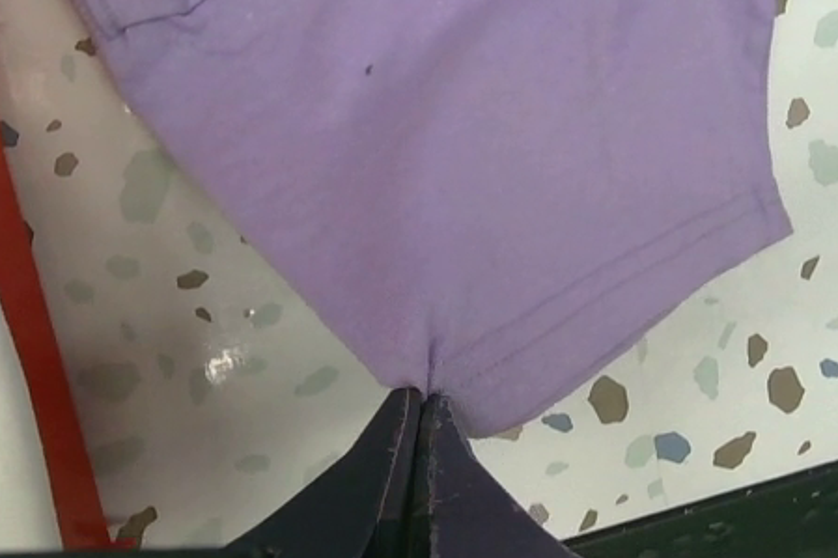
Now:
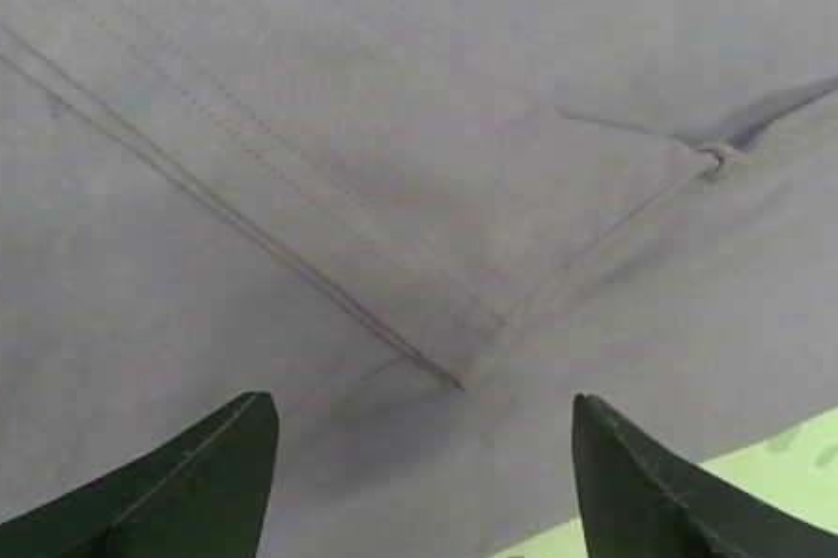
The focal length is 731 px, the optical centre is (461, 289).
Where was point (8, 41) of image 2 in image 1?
out of view
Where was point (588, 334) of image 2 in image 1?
out of view
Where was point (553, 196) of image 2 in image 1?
out of view
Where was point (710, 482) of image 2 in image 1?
on the gripper
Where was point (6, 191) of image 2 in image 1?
out of view
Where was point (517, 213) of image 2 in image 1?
out of view
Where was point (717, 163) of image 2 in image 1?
out of view
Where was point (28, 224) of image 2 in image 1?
out of view
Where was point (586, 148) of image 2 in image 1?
out of view
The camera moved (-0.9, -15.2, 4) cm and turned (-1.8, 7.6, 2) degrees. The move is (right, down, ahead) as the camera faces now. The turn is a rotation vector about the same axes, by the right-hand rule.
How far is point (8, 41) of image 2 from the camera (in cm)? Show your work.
In image 1: out of view, so can't triangulate
Depth by eye ≈ 15.6 cm
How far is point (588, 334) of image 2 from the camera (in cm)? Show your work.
In image 1: out of view, so can't triangulate
Depth by eye ≈ 20.5 cm
